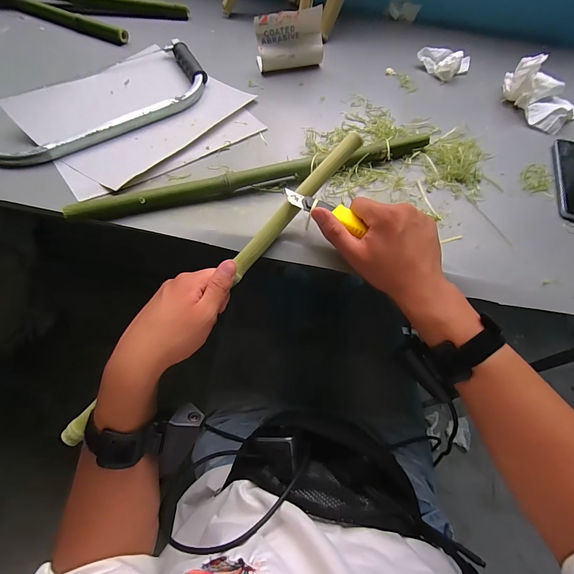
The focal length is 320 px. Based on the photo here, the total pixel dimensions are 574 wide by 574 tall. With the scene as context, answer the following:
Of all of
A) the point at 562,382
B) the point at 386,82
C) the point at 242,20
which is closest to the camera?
the point at 386,82

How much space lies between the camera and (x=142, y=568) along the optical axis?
29.1 cm

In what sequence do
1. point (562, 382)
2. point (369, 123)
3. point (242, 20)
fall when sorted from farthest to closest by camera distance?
point (562, 382) > point (242, 20) > point (369, 123)

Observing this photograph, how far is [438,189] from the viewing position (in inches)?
17.13

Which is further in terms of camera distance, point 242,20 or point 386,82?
point 242,20

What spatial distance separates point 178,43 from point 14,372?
1047mm

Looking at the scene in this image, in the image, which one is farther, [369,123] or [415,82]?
[415,82]

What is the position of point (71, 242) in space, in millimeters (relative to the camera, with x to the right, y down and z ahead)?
(-736, -151, 1081)

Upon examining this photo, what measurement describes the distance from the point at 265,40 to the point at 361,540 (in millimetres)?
694

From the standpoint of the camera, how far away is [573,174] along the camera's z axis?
45.7cm

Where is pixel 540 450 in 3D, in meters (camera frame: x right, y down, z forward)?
(0.203, 0.131, 0.254)

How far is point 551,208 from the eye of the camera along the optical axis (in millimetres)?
426

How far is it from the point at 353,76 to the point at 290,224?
14.74 inches

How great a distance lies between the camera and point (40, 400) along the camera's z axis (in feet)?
3.48

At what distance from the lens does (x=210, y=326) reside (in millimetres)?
309

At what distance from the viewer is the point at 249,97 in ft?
1.66

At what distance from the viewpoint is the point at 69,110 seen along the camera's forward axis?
0.46 meters

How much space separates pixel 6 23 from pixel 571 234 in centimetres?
97.7

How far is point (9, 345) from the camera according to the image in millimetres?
960

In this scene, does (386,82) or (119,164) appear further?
(386,82)

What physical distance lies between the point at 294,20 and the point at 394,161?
0.29 meters

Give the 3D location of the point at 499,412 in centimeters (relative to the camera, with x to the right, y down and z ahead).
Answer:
(18.1, 10.7, 27.0)

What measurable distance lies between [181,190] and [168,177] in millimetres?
59
